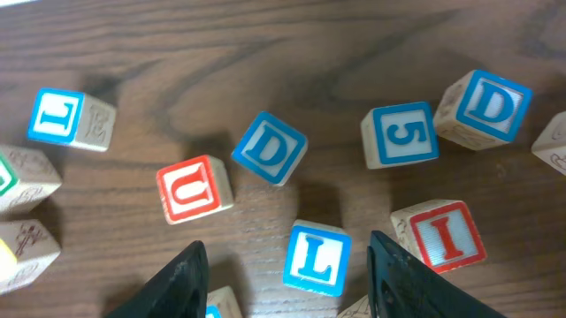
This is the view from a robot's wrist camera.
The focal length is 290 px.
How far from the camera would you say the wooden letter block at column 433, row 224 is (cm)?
Roughly 14.0cm.
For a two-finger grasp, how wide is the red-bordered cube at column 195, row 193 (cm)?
Roughly 3.7cm.
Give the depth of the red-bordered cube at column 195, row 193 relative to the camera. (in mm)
Roughly 152mm.
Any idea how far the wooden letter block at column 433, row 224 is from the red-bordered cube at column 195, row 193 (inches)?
Roughly 4.8in.
